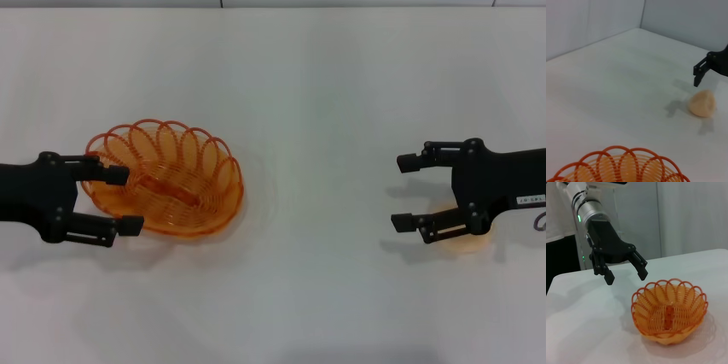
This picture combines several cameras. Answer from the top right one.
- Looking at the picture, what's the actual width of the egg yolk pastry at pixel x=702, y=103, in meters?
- The breadth of the egg yolk pastry at pixel x=702, y=103 is about 0.050m.
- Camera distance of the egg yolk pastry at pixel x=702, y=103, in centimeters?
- In this image, the depth of the egg yolk pastry at pixel x=702, y=103 is roughly 44.4cm.
